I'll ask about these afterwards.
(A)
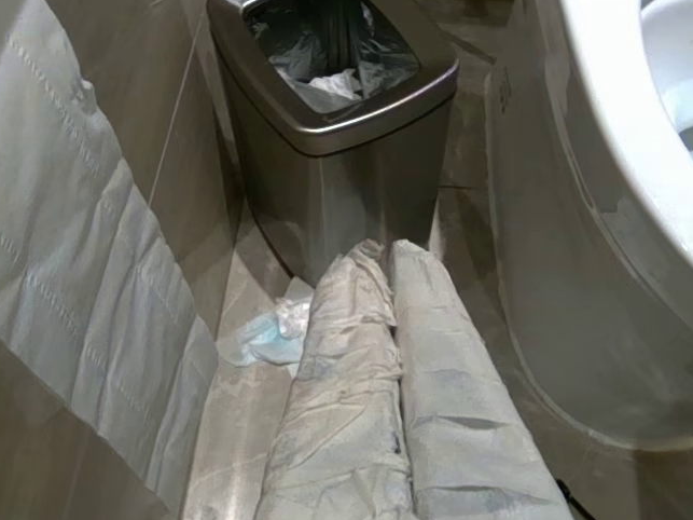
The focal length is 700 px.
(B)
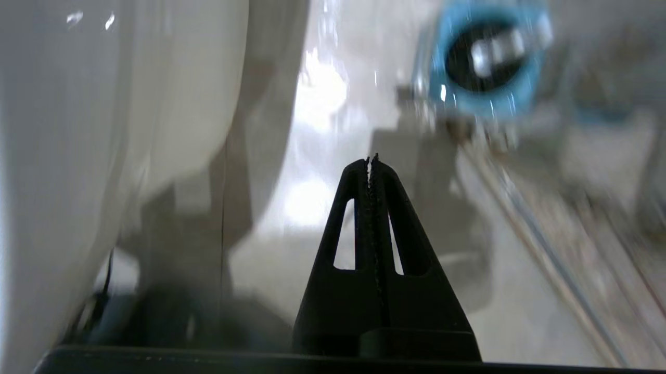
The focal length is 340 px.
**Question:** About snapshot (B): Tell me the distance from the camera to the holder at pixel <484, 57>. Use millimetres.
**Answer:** 318

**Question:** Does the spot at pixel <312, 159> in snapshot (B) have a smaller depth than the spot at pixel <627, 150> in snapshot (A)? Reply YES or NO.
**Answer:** NO

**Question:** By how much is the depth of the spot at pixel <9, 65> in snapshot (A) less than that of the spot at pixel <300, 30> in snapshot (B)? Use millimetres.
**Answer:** 263

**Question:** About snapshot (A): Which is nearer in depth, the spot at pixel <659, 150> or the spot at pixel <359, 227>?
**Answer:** spot at pixel <659, 150>

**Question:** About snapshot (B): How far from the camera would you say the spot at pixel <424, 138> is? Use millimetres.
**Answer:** 510

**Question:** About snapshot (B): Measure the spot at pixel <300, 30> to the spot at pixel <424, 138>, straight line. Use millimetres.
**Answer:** 240

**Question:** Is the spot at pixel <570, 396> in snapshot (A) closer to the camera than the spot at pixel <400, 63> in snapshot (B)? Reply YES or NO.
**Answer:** NO

